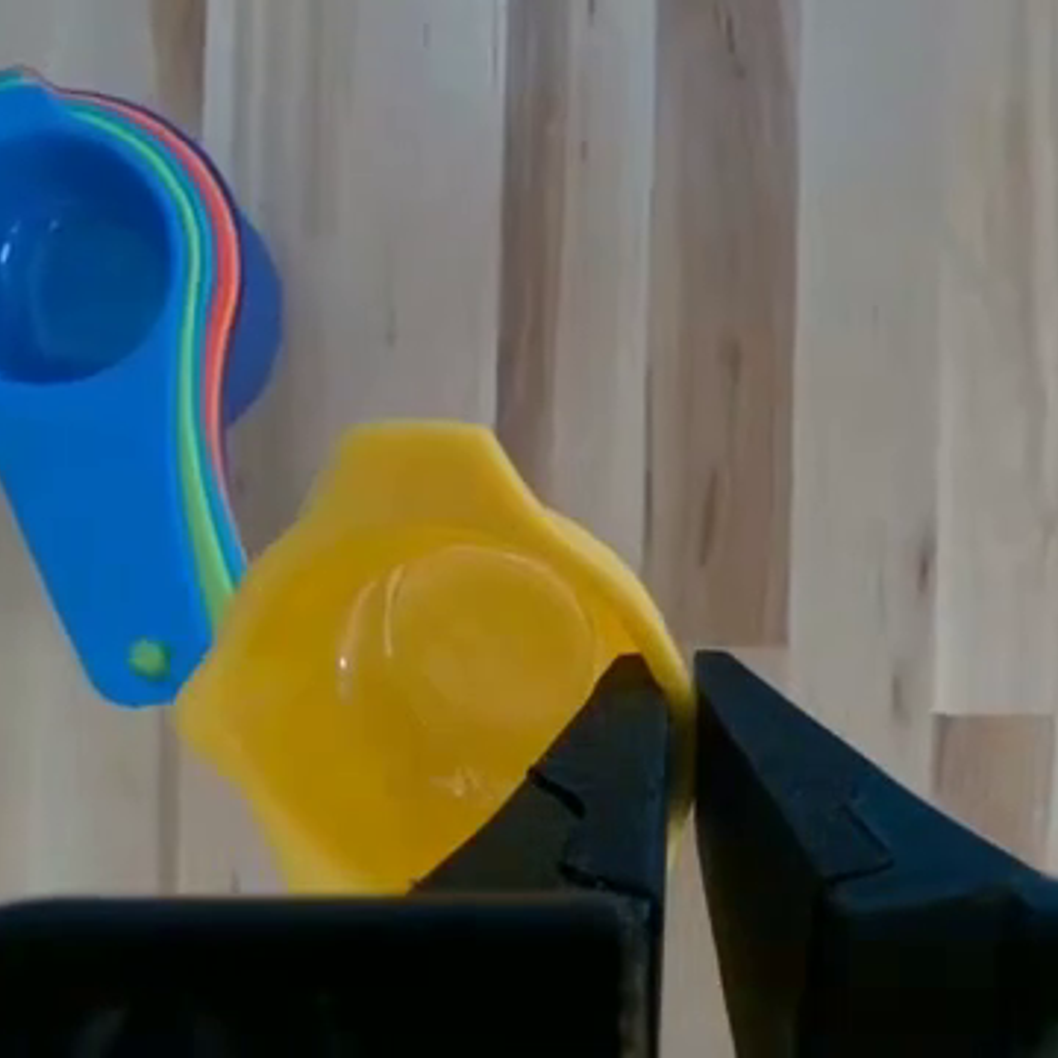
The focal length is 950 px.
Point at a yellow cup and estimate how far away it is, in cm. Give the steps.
Pixel: (412, 692)
Edge pixels: (208, 762), (588, 534)
Apparent size = √((588 - 208)² + (762 - 534)²) = 443 px
Physical size ≈ 5.1 cm
Depth = focal length × physical size / apparent size = 950 × 5.1 / 443 = 10.9 cm
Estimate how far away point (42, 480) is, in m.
0.21
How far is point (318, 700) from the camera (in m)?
0.12
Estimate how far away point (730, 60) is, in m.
0.28
